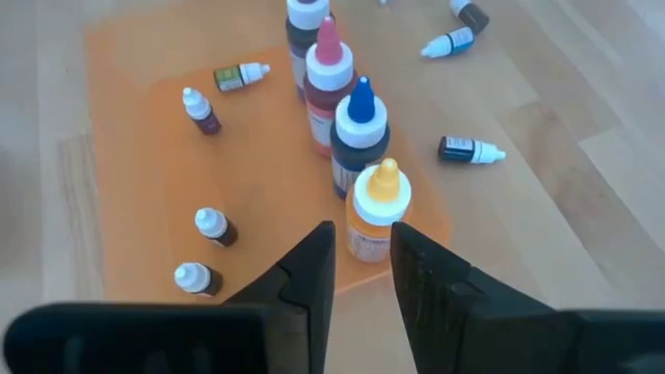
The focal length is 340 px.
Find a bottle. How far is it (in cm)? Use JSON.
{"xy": [361, 130], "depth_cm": 17.5}
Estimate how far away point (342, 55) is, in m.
0.190
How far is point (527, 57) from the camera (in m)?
0.311
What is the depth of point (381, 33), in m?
0.328
